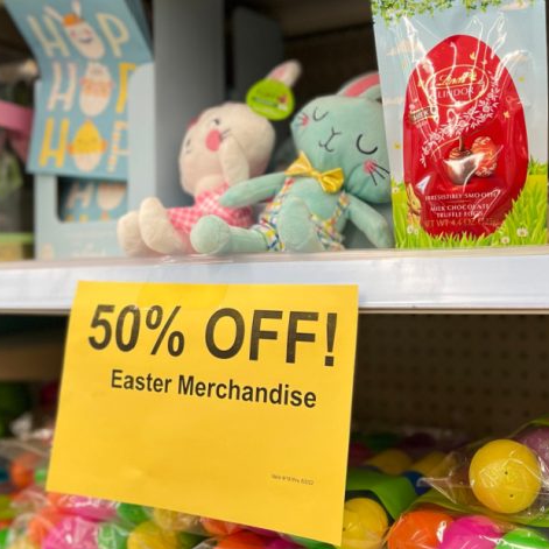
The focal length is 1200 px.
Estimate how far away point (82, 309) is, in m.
1.09
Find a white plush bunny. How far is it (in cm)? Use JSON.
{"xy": [208, 175], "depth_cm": 115.0}
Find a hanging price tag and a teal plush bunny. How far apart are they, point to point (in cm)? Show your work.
Hanging price tag: pixel (210, 400), depth ~ 100.7 cm
Teal plush bunny: pixel (316, 183), depth ~ 105.7 cm
Offset across the image ~ 20.7 cm
Depth offset = 105.7 - 100.7 = 5.0 cm
Distance = sqrt(offset across the image**2 + depth offset**2) = sqrt(20.7**2 + 5.0**2) = 21.3 cm
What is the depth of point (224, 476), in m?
0.99
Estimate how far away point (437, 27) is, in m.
0.96
